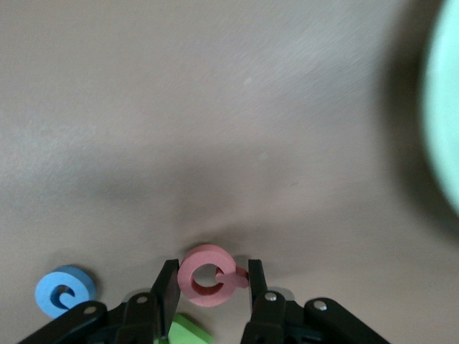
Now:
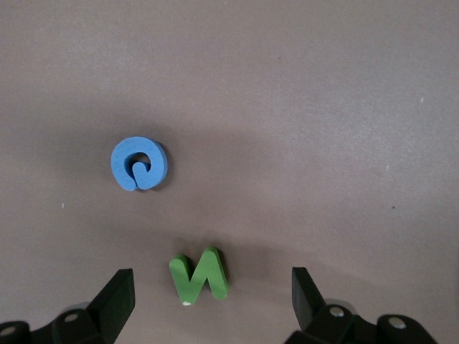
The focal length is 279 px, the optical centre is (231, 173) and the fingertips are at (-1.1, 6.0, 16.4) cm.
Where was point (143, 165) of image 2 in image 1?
[67, 294]
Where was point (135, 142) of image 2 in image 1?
[54, 278]
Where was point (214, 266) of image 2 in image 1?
[184, 333]
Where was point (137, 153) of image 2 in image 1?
[57, 286]
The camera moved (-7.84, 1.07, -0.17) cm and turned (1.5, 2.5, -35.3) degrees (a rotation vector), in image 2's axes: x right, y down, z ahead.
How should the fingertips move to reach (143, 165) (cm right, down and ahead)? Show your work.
Match in image 1: (67, 294)
Lens distortion: small
With the camera's turn undone = (67, 294) rotated by (-1.5, -2.5, 35.3) degrees = (6, 180)
Shift in x = 6 − 143 = -137 px
Pixels from centre = 6 − 231 = -225 px
Depth = (focal length × move right − pixels from centre × move ahead) / shift = (279 × (-7.84) − (-225) × (-0.17)) / (-137) = (-2187.36 − 38.25) / (-137) = -2225.61 / (-137) = 16.2 cm
Right of the camera = (x − centre x) × depth / focal length = (143 − 231) × 16.2 / 279 = -5.1 cm
Down from the camera = (y − centre y) × depth / focal length = (165 − 173) × 16.2 / 279 = -0.5 cm
From the fingertips = (right, down, depth) − fingertips = (-5.1, -0.5, 16.2) − (-1.1, 6.0, 16.4) = (-4.0, -6.5, -0.2) cm
Would closing now pinch that exact spot? no
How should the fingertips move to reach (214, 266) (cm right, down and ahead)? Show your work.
Match in image 1: (184, 333)
Lens distortion: small
With the camera's turn undone = (184, 333) rotated by (-1.5, -2.5, 35.3) degrees = (83, 283)
Shift in x = 83 − 214 = -131 px
Pixels from centre = 83 − 231 = -148 px
Depth = (focal length × move right − pixels from centre × move ahead) / shift = (279 × (-7.84) − (-148) × (-0.17)) / (-131) = (-2187.36 − 25.16) / (-131) = -2212.52 / (-131) = 16.9 cm
Right of the camera = (x − centre x) × depth / focal length = (214 − 231) × 16.9 / 279 = -1.0 cm
Down from the camera = (y − centre y) × depth / focal length = (266 − 173) × 16.9 / 279 = 5.6 cm
From the fingertips = (right, down, depth) − fingertips = (-1.0, 5.6, 16.9) − (-1.1, 6.0, 16.4) = (0.1, -0.4, 0.5) cm
Would closing now pinch that exact spot? maybe
